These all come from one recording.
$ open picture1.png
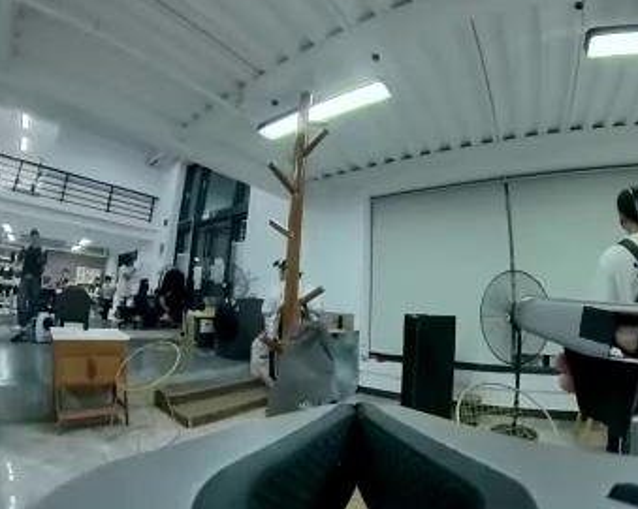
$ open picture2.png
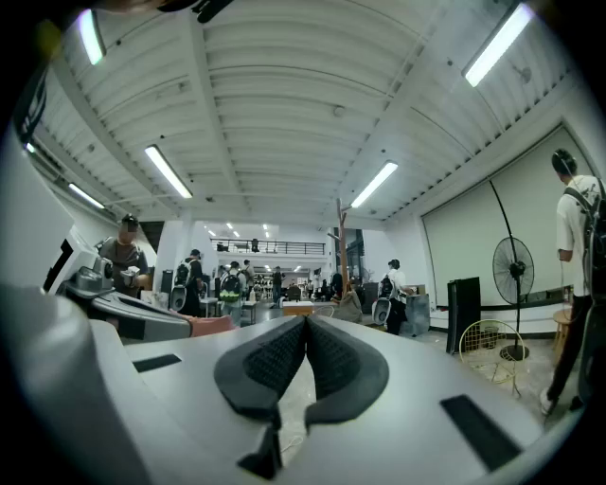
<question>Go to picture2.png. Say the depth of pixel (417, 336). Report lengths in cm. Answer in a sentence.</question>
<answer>Looking through the camera, pixel (417, 336) is about 236 centimetres away.</answer>
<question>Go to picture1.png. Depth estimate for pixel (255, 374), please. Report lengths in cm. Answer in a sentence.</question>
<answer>The camera sees pixel (255, 374) at a depth of 363 centimetres.</answer>
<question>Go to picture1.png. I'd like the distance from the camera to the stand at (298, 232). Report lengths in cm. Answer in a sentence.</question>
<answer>Judging by eye, the stand at (298, 232) is 75 centimetres from the camera.</answer>
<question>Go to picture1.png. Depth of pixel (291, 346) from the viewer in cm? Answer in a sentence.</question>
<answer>The scene depth at pixel (291, 346) is 66 centimetres.</answer>
